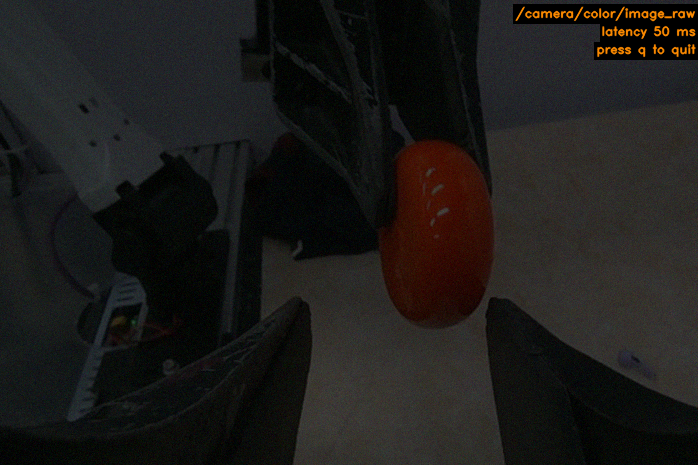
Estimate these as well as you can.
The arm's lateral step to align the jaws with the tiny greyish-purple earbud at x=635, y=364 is 18.7 cm to the right.
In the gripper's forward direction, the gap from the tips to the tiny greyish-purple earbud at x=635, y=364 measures 12.2 cm.
